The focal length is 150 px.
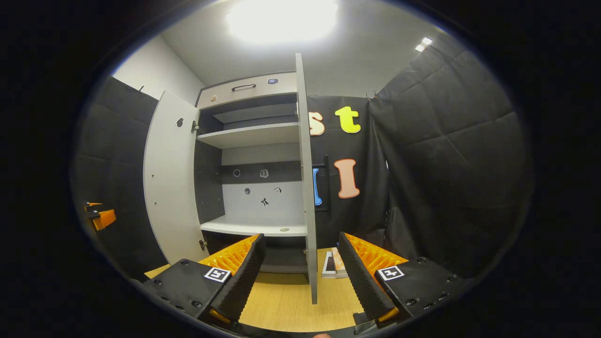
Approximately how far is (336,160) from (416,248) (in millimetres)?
869

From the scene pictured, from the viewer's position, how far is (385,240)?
2.910 feet

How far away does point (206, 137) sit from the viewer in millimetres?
527

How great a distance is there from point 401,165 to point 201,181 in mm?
1107

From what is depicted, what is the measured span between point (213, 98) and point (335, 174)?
0.872 metres

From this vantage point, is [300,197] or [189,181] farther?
[300,197]

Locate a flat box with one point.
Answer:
[337,264]

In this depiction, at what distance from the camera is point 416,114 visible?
0.590 m

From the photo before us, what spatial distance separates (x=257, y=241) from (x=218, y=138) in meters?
0.586

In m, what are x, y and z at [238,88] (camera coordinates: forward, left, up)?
(0.510, 0.270, 0.405)

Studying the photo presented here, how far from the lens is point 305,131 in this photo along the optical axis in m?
0.263

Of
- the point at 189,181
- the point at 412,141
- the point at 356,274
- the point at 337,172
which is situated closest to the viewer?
the point at 356,274

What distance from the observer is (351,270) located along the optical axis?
9.0 centimetres

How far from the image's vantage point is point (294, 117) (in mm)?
734

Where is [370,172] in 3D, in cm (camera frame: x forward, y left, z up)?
(99.2, -48.9, 0.1)

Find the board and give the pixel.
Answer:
(281, 300)

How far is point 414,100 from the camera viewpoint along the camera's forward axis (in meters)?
0.571

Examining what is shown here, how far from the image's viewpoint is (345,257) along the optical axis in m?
0.111
